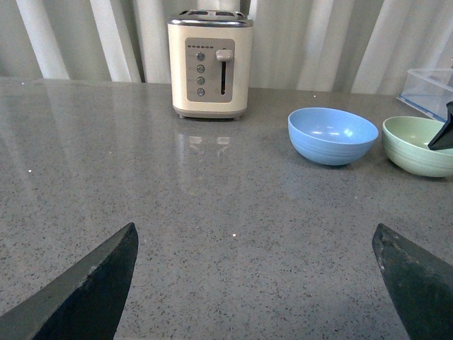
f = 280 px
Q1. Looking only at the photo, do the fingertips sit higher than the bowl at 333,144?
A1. no

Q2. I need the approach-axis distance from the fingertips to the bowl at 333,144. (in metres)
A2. 0.270 m

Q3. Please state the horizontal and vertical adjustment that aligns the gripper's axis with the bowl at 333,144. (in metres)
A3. right by 0.135 m / down by 0.086 m

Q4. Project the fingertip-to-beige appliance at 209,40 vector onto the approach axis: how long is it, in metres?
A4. 0.446 m

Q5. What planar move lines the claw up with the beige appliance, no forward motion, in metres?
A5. left by 0.036 m / up by 0.027 m

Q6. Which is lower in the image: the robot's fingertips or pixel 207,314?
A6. pixel 207,314

